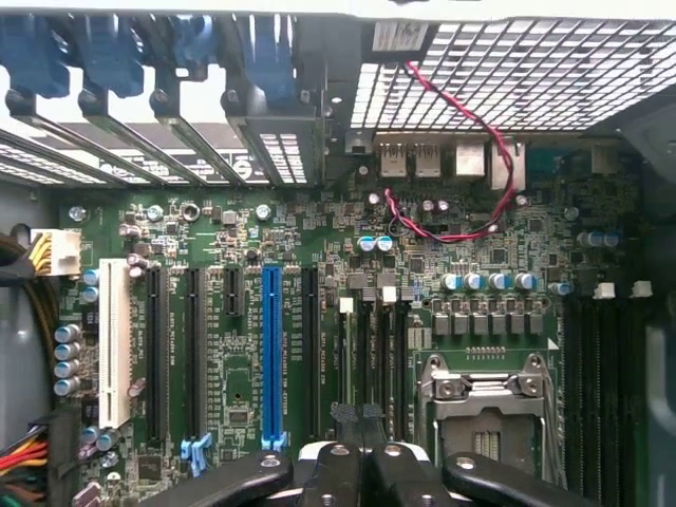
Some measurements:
<question>At what distance from the camera does the surface at (451, 304) appear?</question>
<answer>231 millimetres</answer>
<question>What's the camera depth reading for the surface at (252, 318)?</question>
<answer>228 millimetres</answer>
<question>What's the range from the camera to the motherboard at (318, 317)?</question>
<answer>224 millimetres</answer>
<question>Camera distance of the surface at (74, 126)?</question>
<answer>133 millimetres</answer>
<question>Between the surface at (300, 81) and the surface at (507, 375), which is nearer the lens?</question>
<answer>the surface at (300, 81)</answer>
<question>Could you estimate how far the surface at (185, 124) is from the camera?</question>
<answer>128 millimetres</answer>
